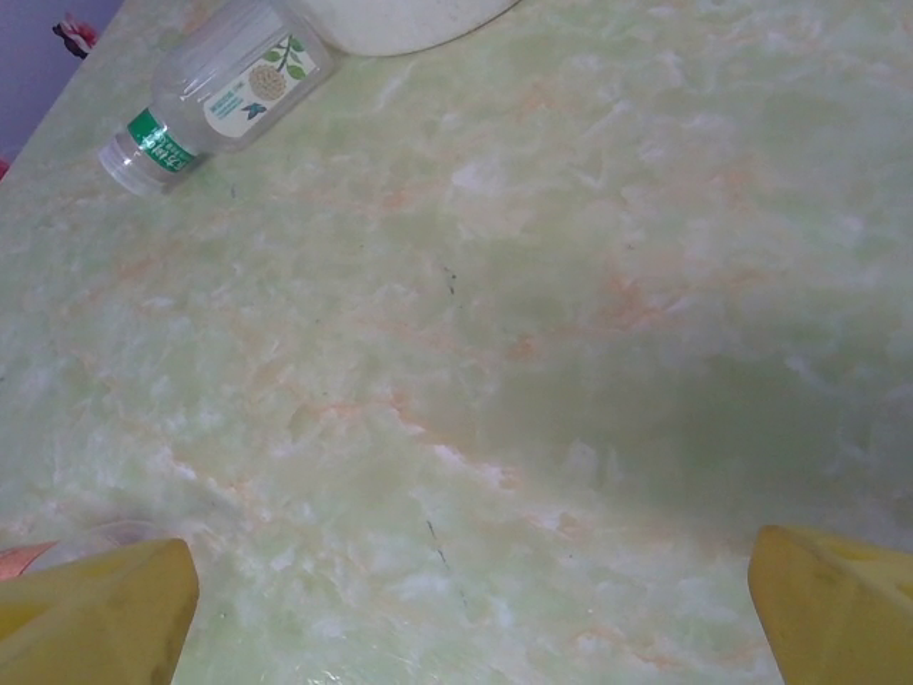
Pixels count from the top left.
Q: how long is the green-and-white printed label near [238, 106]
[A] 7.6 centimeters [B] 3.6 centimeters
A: A
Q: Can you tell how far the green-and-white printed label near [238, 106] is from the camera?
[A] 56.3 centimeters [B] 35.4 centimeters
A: B
